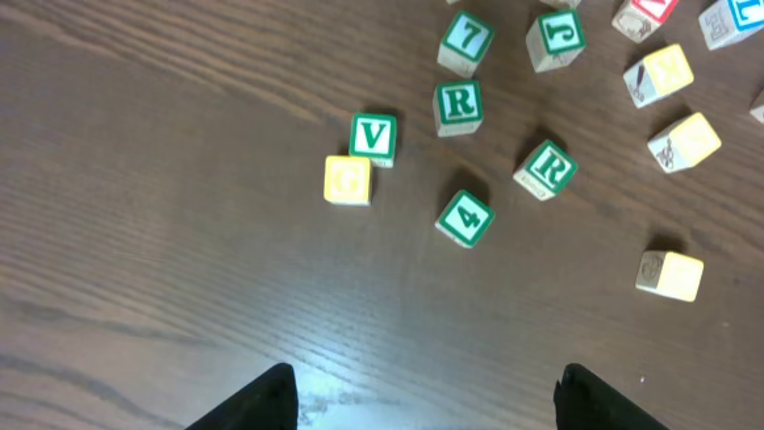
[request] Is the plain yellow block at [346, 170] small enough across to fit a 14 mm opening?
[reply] No.
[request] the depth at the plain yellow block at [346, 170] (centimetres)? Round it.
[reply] It's 29 cm away.
